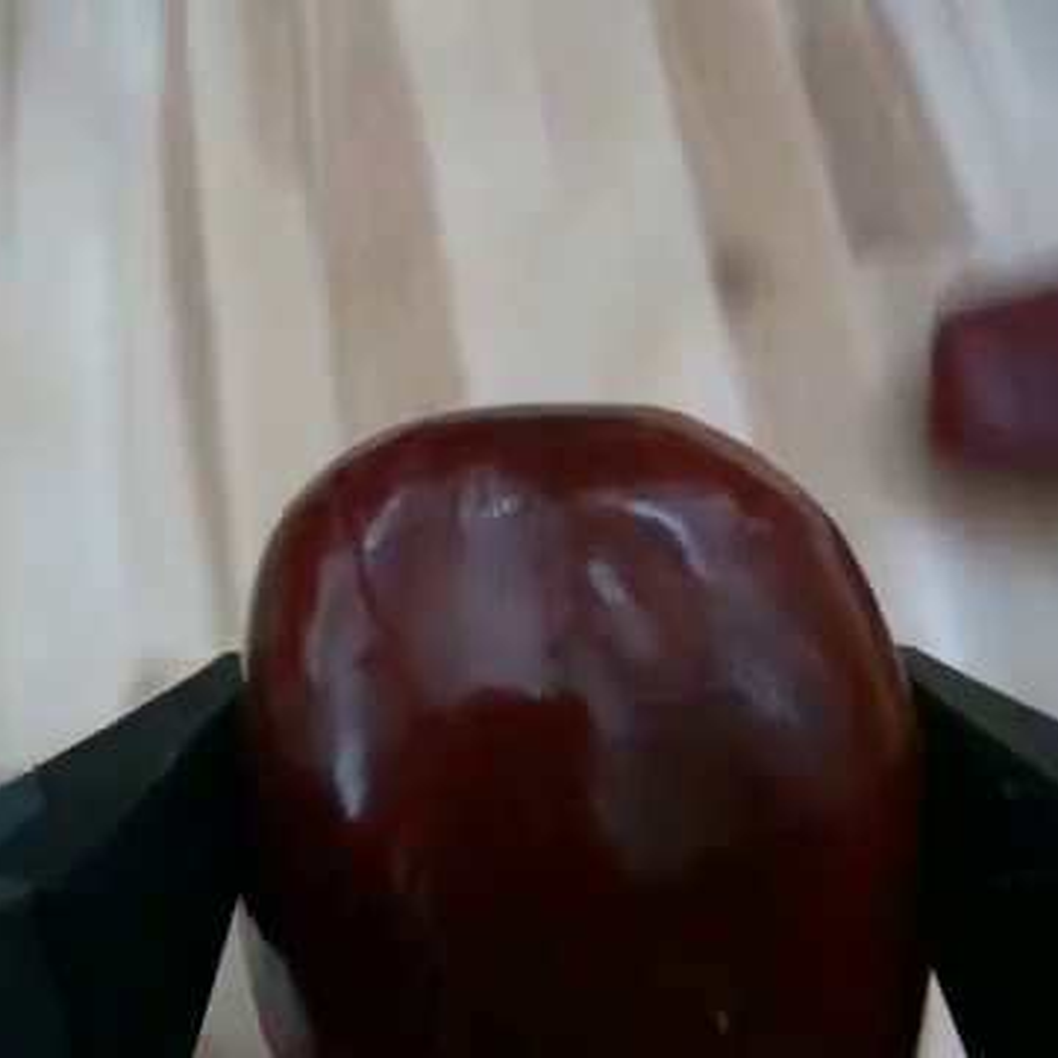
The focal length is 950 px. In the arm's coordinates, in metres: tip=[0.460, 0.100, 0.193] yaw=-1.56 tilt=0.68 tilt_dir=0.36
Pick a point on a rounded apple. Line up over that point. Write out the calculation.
Rounded apple: pixel (571, 733)
Where the gripper would land: (540, 695)
Offset right in the image ≈ 0.008 m
Offset up in the image ≈ -0.006 m
Image right, in the arm's axes = (cos(yaw), sin(yaw)) = (cos(-1.56), sin(-1.56)) = (0.011, -1.000)
Image up, in the arm's axes = (-sin(yaw), cos(yaw)) = (1.000, 0.011)
Move = offset right × image right + offset up × image up = 0.008 × (0.011, -1.000) + (-0.006) × (1.000, 0.011) = (-0.006, -0.008) m
New position = tip + move = (0.460, 0.100) + (-0.006, -0.008) = (0.454, 0.092) m
Distance to move = √((-0.006)² + (-0.008)²) = 0.010 m
Lined up already (within 0.02 m)? 0.010 < 0.02, so yes
